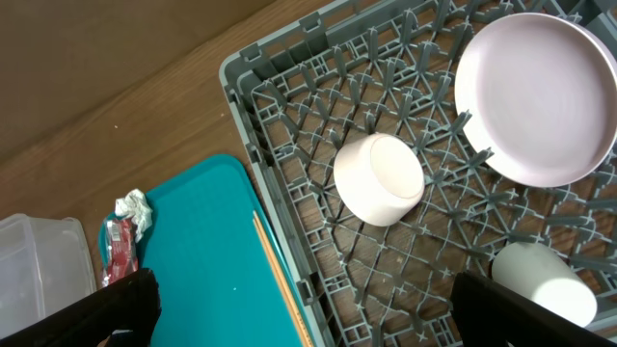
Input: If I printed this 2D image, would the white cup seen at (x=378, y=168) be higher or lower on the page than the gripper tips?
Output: higher
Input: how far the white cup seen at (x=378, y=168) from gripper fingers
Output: 11.0 inches
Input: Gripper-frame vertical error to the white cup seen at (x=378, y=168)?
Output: down 2.9 inches
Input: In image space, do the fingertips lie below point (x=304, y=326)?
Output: no
